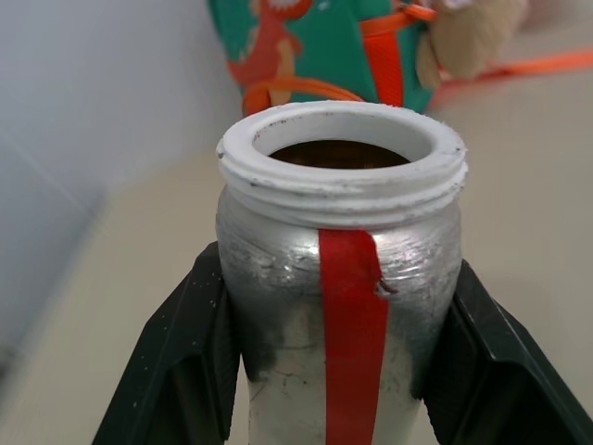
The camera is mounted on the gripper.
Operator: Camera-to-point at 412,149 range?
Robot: The camera is 7.1 cm from the point at 412,149.
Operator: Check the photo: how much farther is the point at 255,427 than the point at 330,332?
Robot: The point at 255,427 is farther by 2.4 cm.
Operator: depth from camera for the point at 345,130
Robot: Depth: 7.6 cm.
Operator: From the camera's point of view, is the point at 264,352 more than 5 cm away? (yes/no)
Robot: Yes.
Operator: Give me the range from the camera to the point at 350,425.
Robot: Close to 7.1 cm.
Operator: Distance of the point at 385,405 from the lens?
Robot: The point at 385,405 sits about 7.0 cm away.
